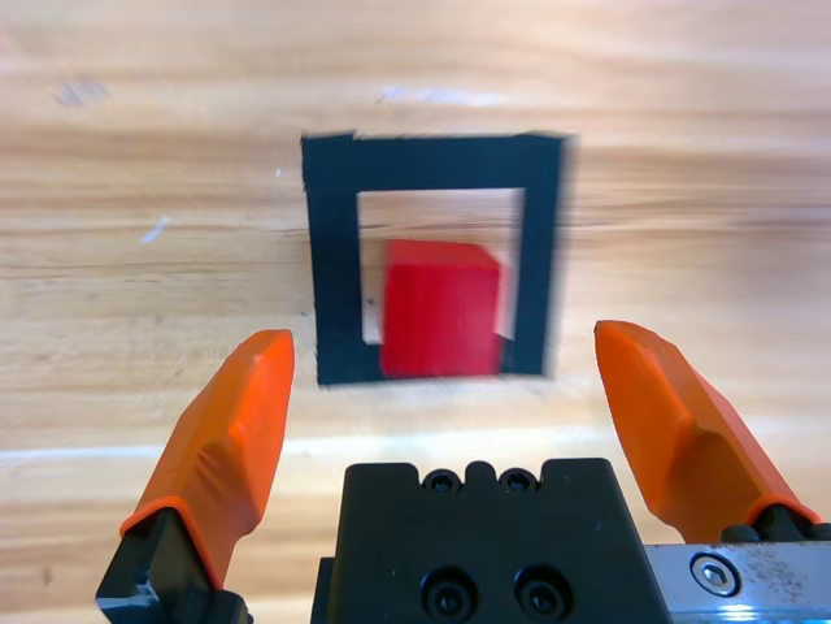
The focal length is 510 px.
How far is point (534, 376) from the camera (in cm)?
22.8
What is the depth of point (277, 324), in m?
0.212
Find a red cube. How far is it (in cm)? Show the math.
Location: (443, 285)
Opposite edges: (384, 308), (496, 308)
Size in pixels = 496 - 384 = 112 px
Physical size ≈ 3.8 cm
Distance from the camera = focal length · physical size / size in pixels = 510 · 3.8 / 112 = 17.3 cm
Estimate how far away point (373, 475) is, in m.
0.081
